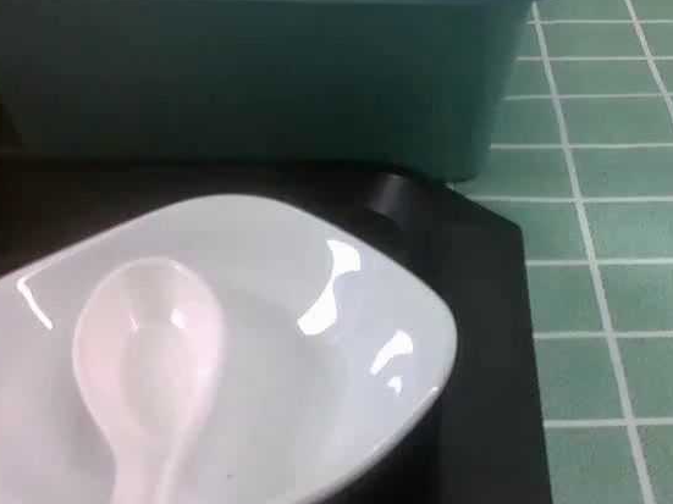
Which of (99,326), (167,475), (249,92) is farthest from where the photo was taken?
(249,92)

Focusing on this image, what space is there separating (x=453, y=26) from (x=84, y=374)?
15.4 centimetres

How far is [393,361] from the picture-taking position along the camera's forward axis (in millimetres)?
288

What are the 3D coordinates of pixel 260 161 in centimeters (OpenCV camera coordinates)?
(-2.6, -3.2, 40.5)

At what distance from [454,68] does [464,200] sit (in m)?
0.047

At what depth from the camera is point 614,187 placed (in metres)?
0.400

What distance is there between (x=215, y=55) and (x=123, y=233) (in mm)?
70

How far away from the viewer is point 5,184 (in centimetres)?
40.8

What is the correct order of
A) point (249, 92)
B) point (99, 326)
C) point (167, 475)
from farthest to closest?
point (249, 92) → point (99, 326) → point (167, 475)

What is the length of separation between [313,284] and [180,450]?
6.5 centimetres

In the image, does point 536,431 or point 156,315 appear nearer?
point 536,431

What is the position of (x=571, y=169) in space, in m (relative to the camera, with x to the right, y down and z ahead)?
(0.088, -0.032, 0.411)

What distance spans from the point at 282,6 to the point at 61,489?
162 millimetres

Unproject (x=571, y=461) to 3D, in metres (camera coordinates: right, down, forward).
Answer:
(0.063, 0.057, 0.295)

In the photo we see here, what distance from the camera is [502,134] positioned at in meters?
0.434

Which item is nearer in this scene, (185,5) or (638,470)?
(638,470)

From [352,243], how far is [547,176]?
117 millimetres

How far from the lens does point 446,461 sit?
0.861 feet

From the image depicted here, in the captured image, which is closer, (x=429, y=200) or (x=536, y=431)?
(x=536, y=431)

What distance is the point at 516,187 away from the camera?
15.92 inches

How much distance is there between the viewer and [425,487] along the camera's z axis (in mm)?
263

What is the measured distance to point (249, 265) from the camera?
330 mm

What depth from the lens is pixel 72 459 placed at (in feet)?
0.930
